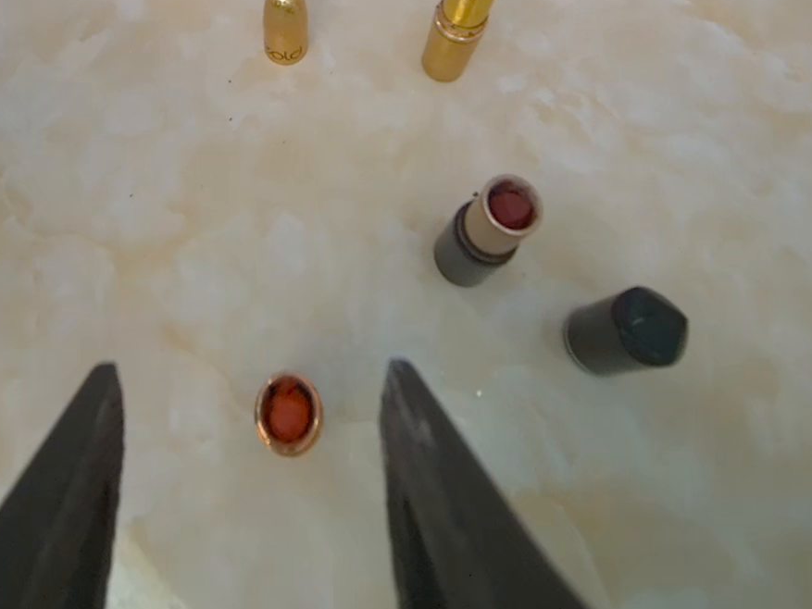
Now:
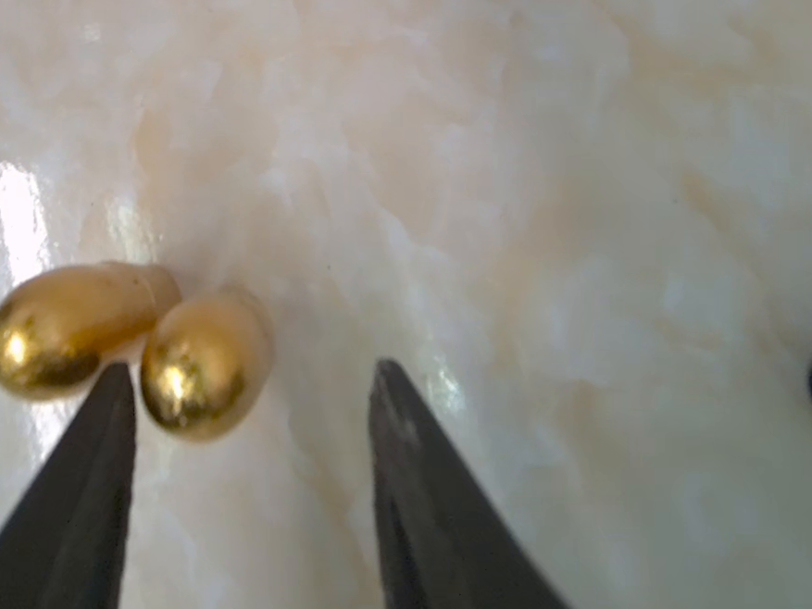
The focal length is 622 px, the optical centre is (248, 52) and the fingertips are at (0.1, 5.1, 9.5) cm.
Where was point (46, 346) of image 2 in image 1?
out of view
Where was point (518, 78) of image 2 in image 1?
[46, 320]
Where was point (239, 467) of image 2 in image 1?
out of view
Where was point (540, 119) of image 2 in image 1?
[67, 342]
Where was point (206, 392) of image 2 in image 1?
out of view
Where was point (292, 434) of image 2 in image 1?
out of view
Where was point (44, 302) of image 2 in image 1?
out of view
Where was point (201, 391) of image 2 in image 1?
out of view
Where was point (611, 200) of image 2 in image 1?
[124, 373]
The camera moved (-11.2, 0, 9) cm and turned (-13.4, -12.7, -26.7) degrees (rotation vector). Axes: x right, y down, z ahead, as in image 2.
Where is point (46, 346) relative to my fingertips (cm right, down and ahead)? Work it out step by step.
Match in image 1: out of view, so can't triangulate
Depth by eye ≈ 8.5 cm
Right of the camera ≈ -2.8 cm
Down from the camera ≈ 3.7 cm
From the fingertips = (right, down, depth) − fingertips = (-2.8, 3.7, 8.5) − (0.1, 5.1, 9.5) = (-2.9, -1.4, -1.0) cm
Would the fingertips close on that exact spot? maybe
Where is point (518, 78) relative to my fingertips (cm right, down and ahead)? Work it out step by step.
Match in image 1: (46, 320)
Lens distortion: small
With the camera's turn undone = (46, 320) rotated by (13.4, 12.7, 26.7) degrees = (137, 80)
Disparity in x = 137 − 518 = -381 px
Pixels from centre = 137 − 248 = -111 px
Depth = (focal length × move right − pixels from centre × move ahead) / disparity = (622 × (-11.2) − (-111) × 9) / (-381) = (-6966.4 − (-999)) / (-381) = -5967.4 / (-381) = 15.7 cm
Right of the camera = (x − centre x) × depth / focal length = (518 − 248) × 15.7 / 622 = 6.8 cm
Down from the camera = (y − centre y) × depth / focal length = (78 − 52) × 15.7 / 622 = 0.7 cm
From the fingertips = (right, down, depth) − fingertips = (6.8, 0.7, 15.7) − (0.1, 5.1, 9.5) = (6.7, -4.4, 6.2) cm
Would the fingertips close on that exact spot? no
